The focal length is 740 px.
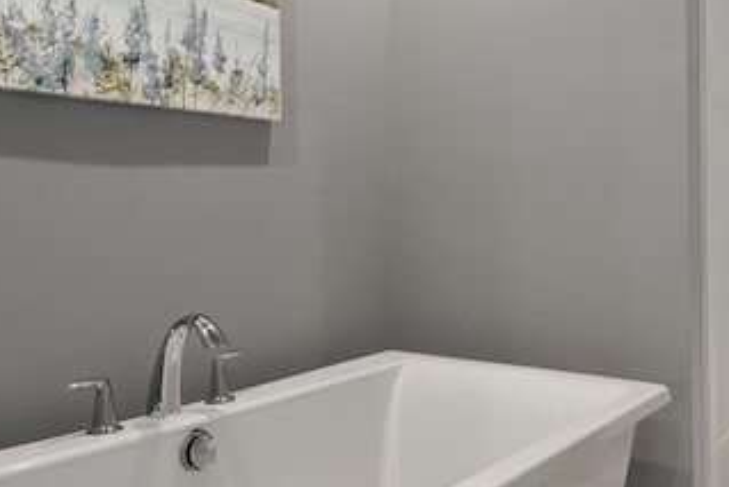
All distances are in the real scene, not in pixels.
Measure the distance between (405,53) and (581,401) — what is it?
127 centimetres

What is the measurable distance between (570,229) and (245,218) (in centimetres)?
89

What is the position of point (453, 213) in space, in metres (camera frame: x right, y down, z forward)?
(0.28, -0.09, 2.30)

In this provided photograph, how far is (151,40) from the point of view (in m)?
1.79

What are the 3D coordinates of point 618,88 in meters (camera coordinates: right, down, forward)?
(0.69, -0.42, 1.93)

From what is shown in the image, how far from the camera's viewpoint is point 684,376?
1.85m

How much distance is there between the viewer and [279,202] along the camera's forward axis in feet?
6.97

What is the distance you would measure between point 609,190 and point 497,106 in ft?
1.44

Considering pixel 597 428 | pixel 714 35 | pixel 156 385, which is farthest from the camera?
pixel 714 35

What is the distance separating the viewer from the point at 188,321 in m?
1.59

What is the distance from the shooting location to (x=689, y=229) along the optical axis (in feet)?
6.02

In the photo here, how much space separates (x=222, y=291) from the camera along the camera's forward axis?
1979 millimetres

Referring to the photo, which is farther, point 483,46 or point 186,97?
point 483,46

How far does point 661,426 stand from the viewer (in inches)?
75.5

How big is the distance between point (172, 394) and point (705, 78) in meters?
1.54

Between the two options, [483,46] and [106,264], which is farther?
[483,46]

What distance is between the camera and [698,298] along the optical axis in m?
1.87

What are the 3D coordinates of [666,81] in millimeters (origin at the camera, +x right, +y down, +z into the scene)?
(795, -428, 1848)

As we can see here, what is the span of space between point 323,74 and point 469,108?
1.48 ft

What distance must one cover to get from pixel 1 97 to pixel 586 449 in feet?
4.35

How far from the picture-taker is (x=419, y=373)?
6.66ft

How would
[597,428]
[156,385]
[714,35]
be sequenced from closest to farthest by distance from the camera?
[597,428], [156,385], [714,35]

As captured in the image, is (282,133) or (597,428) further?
(282,133)
